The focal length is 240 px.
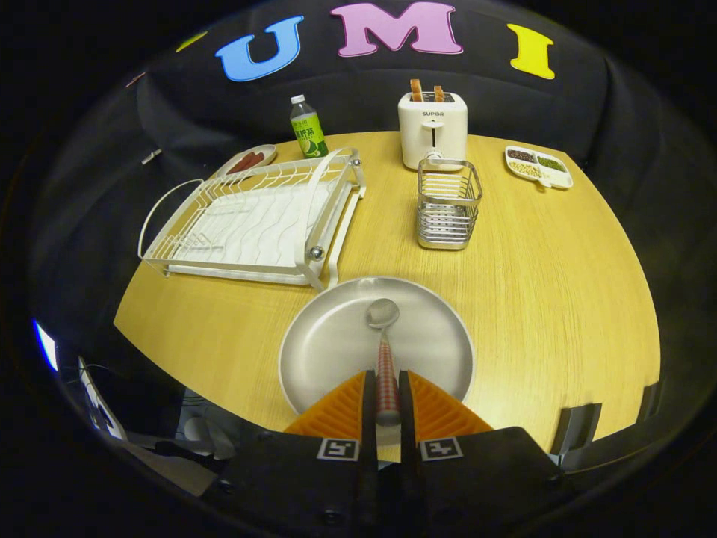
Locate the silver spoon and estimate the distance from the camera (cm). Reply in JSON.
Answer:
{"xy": [382, 314], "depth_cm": 24.8}

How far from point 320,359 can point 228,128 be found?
952 mm

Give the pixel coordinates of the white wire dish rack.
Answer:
(257,220)

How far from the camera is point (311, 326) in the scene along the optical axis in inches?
10.12

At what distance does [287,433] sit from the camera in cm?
6.6

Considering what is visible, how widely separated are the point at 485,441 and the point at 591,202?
52.5 cm

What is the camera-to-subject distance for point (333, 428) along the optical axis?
7.8cm

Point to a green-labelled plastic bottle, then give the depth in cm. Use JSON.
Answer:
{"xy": [308, 127], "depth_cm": 42.7}

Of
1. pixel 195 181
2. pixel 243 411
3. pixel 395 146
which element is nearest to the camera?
pixel 243 411

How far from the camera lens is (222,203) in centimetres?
49.7

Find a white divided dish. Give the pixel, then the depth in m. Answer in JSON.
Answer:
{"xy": [538, 167], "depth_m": 0.363}

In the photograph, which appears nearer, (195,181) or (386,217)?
(386,217)

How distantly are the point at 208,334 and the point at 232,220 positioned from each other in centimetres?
26.1

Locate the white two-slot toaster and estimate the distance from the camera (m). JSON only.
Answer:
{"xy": [432, 128], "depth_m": 0.329}

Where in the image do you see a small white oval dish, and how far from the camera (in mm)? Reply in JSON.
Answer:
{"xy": [248, 160], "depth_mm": 595}

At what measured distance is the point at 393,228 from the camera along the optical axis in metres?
0.35

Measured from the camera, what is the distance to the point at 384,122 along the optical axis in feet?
2.03

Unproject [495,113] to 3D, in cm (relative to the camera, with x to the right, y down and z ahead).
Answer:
(39.0, -55.8, 50.7)

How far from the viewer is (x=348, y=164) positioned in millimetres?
343

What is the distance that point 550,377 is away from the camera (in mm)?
172

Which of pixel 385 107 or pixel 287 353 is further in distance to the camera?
pixel 385 107

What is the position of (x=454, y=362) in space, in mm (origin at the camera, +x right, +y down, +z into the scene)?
(90, 103, 206)

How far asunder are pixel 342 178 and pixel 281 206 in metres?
0.15
